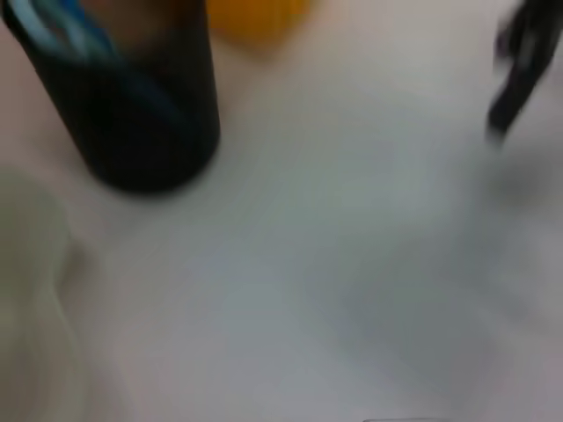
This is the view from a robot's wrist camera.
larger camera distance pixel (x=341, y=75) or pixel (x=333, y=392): pixel (x=341, y=75)
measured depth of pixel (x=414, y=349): 26.9 centimeters
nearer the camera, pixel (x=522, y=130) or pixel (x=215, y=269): pixel (x=215, y=269)
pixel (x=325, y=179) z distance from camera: 30.9 centimeters
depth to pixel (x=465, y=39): 35.8 centimeters
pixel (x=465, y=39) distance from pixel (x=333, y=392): 24.5 centimeters
